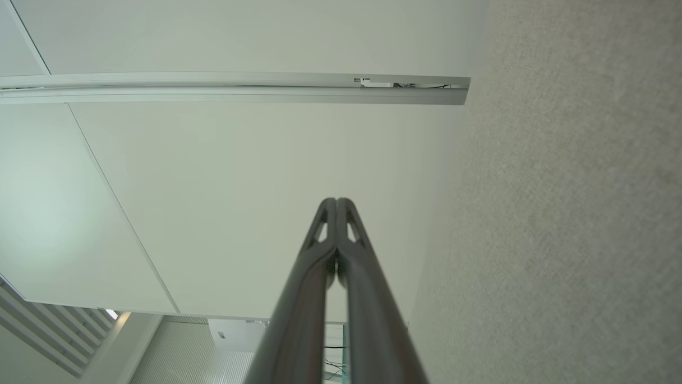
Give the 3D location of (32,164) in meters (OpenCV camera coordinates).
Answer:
(-1.045, -0.092, 0.878)

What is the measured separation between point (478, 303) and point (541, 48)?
0.24 metres

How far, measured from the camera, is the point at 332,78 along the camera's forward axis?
63.6 centimetres

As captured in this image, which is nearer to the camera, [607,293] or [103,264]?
[607,293]

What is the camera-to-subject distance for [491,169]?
0.26 m

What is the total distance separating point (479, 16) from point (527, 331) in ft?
1.90

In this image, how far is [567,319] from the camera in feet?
0.54

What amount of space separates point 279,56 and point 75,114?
0.66 m

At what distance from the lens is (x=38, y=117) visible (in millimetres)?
763

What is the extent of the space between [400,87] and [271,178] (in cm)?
43.8

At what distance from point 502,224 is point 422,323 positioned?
0.34 m

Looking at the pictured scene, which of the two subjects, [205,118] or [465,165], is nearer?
[465,165]

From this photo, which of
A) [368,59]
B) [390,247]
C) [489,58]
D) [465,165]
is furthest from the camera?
[390,247]

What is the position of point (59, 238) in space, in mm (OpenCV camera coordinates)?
(-1174, 196, 1093)

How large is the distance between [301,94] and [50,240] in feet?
4.19

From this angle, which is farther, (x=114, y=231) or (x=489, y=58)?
(x=114, y=231)

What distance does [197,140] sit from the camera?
2.533ft

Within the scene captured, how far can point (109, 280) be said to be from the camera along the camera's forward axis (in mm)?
1220

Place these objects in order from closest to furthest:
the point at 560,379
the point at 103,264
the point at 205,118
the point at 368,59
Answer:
the point at 560,379 → the point at 368,59 → the point at 205,118 → the point at 103,264

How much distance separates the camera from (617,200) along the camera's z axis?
0.445ft

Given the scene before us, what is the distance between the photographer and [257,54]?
623 mm

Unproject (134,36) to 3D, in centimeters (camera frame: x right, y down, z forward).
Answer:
(-48.5, -36.5, 62.2)

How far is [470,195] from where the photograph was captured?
313mm
